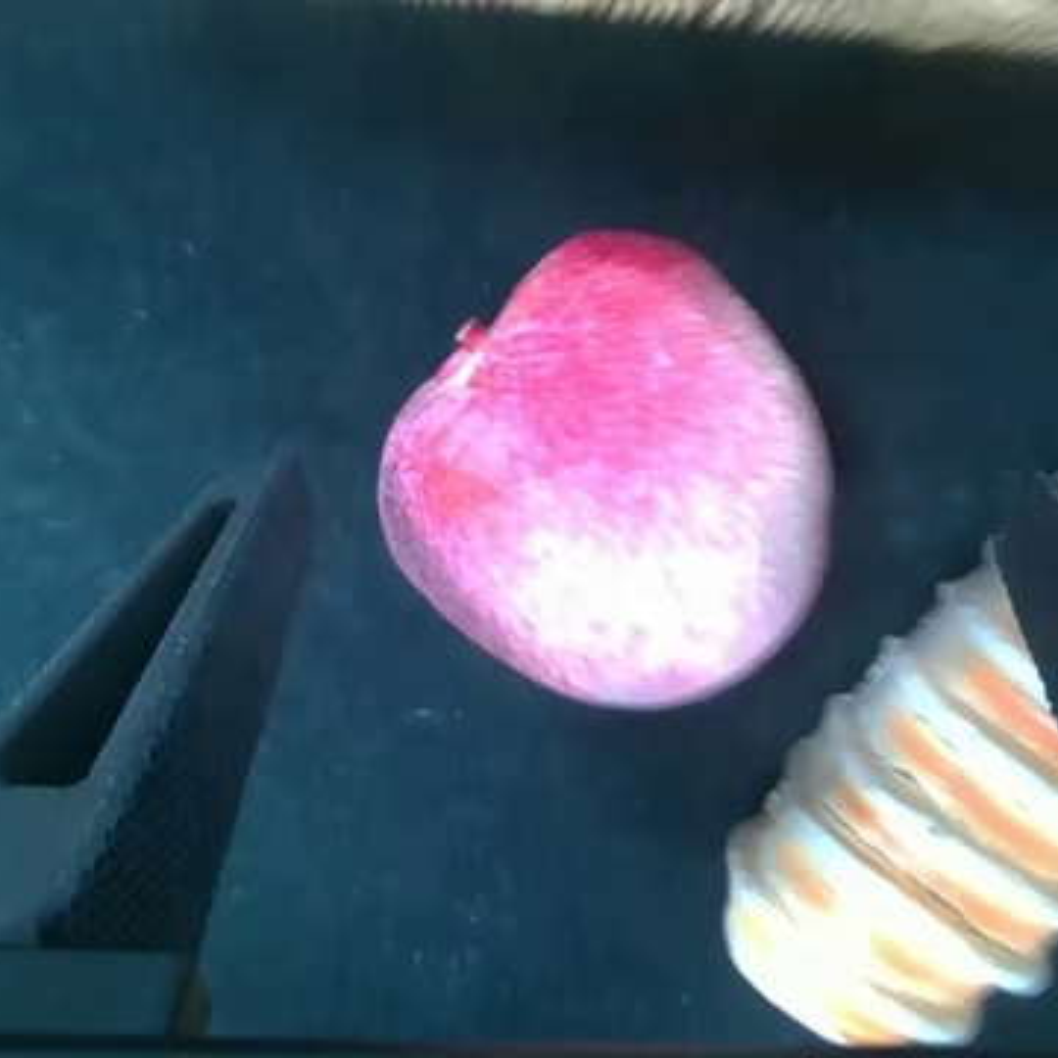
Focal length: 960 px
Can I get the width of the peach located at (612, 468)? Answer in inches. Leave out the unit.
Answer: 2.6
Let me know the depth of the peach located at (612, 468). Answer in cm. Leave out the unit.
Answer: 12.1
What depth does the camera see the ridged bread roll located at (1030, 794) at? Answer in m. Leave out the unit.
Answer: 0.160
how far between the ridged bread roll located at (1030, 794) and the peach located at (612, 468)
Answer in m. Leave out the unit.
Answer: 0.097
